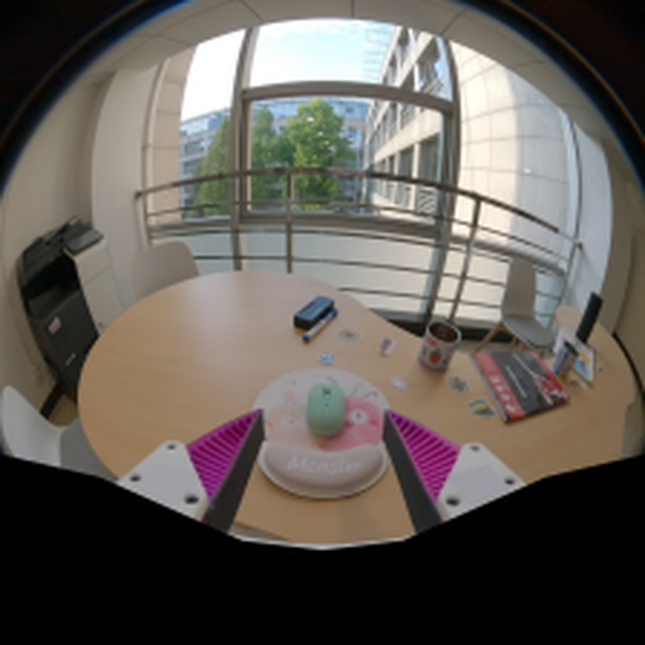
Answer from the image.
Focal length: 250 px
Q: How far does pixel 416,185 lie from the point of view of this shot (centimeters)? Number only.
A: 145.9
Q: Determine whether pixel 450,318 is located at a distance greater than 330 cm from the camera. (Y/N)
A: N.
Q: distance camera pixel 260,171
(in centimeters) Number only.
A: 147.1
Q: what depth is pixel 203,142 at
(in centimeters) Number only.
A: 141.0
